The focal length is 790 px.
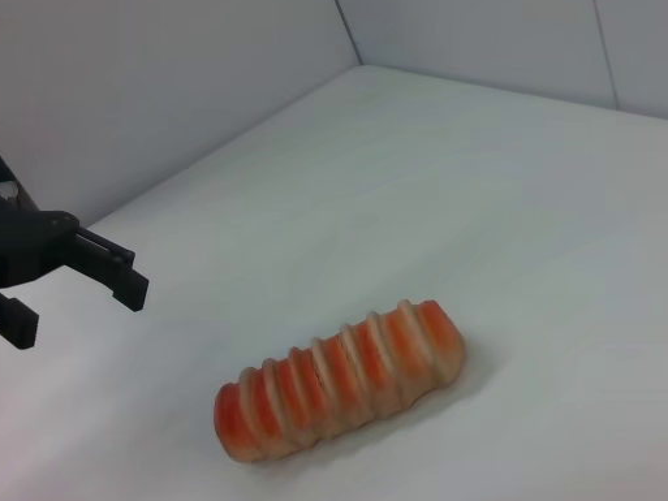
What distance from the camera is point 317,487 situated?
0.407 meters

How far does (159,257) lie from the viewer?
0.735m

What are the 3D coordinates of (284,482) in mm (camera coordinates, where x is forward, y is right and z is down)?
(420, -26, 124)

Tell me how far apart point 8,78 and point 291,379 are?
1.732 feet

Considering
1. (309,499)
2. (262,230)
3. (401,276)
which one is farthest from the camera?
(262,230)

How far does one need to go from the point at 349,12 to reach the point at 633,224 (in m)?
0.528

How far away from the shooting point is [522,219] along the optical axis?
1.749ft

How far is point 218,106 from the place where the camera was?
0.902 meters

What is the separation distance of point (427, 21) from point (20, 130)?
42.2 cm

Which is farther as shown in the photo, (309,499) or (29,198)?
(29,198)

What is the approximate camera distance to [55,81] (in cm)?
81.7

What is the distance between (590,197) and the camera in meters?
0.520

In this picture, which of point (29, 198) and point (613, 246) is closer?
point (613, 246)

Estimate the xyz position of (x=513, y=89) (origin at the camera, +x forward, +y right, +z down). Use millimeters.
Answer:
(714, 162, -146)

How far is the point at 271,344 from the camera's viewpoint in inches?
21.07

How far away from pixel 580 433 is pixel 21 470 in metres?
0.373

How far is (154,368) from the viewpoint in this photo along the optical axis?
0.574 m
